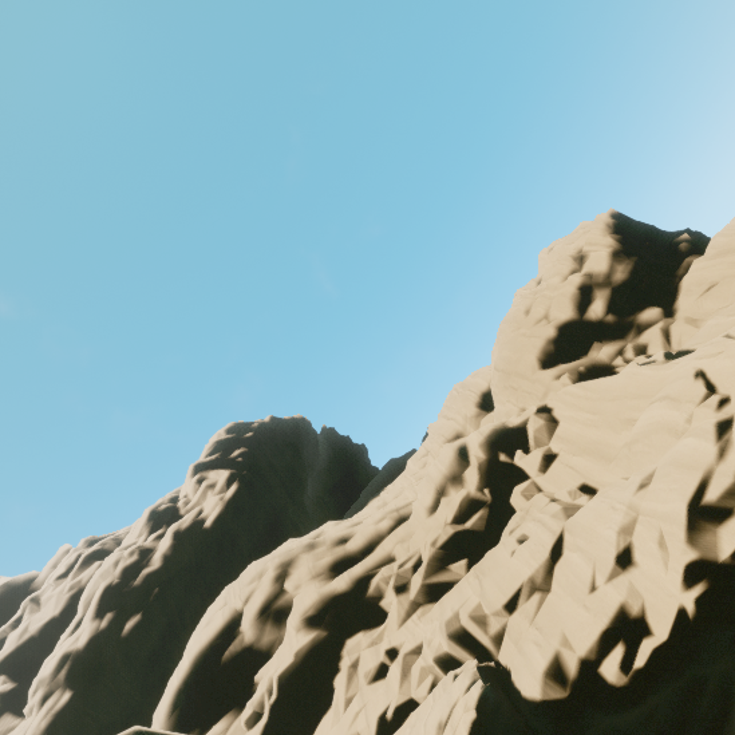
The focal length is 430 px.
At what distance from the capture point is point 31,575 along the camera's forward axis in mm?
72199

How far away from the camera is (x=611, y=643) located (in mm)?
11497

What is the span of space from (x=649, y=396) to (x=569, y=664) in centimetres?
922

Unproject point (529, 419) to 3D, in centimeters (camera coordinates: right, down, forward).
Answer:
(758, 244, 2050)

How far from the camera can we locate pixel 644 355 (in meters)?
20.7

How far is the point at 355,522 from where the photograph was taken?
94.1 ft

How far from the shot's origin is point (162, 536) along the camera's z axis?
155 feet

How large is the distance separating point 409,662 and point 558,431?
11.4m

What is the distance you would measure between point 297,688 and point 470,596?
10871 millimetres

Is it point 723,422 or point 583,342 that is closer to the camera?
point 723,422

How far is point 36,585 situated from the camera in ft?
225

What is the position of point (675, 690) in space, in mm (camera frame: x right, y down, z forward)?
(8081, 8479, 11884)

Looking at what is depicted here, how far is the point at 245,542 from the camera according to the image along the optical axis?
44342 mm

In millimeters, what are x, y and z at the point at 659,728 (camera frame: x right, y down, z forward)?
(8119, 10073, 12628)

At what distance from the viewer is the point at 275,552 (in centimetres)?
2968

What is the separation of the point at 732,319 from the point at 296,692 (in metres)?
24.3

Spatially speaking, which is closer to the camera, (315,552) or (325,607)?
(325,607)

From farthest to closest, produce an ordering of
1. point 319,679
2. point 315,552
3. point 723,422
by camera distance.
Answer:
point 315,552
point 319,679
point 723,422

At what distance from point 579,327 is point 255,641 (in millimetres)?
25128

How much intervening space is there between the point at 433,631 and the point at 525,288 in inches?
952

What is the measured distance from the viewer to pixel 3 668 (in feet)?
166

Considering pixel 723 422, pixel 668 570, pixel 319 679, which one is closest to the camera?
pixel 668 570

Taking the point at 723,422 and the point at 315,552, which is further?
the point at 315,552
